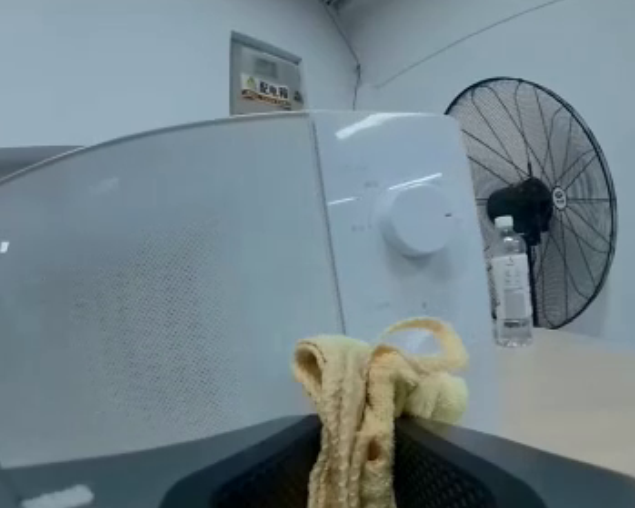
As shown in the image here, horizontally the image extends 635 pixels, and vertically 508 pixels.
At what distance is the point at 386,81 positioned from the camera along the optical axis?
1.622 meters

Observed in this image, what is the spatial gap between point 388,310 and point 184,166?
0.427 ft

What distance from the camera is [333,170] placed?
0.144m

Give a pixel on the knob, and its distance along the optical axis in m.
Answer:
(421, 217), 0.133 m

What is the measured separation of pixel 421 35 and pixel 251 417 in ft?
6.651

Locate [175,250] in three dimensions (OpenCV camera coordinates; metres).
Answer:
(-0.071, -0.003, 0.134)

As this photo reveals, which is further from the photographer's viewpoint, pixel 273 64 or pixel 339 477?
pixel 273 64

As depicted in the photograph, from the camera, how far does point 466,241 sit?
0.144 meters

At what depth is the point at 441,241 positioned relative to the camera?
0.439 feet

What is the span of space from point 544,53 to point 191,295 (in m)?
1.686

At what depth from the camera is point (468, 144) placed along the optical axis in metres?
0.730

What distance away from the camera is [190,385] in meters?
0.128

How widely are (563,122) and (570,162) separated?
0.124m

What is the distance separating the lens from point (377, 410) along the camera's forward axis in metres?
0.082

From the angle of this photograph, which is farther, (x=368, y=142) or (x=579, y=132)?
(x=579, y=132)

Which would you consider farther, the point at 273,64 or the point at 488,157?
the point at 273,64

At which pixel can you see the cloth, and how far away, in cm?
[364, 401], 8.4 cm

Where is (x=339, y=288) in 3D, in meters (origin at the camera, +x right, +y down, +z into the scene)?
(0.011, 0.017, 0.138)

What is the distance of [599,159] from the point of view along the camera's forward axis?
0.531 meters
